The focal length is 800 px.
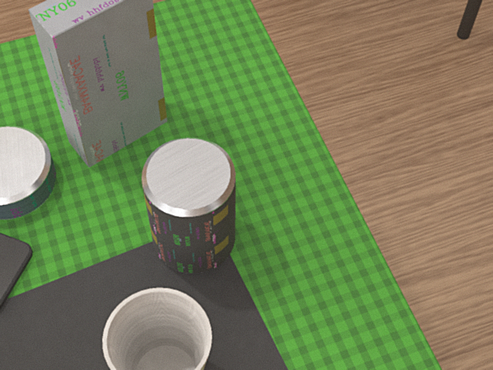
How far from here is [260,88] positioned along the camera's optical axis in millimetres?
816

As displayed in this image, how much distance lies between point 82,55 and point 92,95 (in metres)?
0.052

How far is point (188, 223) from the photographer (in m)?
0.624

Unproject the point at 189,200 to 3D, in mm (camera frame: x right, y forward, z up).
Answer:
(-44, 618, -12)

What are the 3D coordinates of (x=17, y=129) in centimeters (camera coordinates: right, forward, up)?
(-21.1, 74.2, 5.1)

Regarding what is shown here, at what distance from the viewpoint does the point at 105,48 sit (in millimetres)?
656

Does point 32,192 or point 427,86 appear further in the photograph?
point 427,86

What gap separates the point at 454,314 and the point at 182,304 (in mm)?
910

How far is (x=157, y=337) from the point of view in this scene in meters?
0.656

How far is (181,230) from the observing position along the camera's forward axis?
0.635 meters

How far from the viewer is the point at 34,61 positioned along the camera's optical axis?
32.69 inches

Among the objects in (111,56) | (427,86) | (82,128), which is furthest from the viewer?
(427,86)

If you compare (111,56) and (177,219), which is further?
(111,56)

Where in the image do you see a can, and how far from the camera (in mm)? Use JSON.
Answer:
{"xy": [191, 203], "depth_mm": 617}

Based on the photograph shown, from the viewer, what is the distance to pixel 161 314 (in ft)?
2.067

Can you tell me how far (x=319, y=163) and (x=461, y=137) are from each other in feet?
2.998

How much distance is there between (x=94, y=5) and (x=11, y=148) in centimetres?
17.9

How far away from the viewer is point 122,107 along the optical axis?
0.728 m
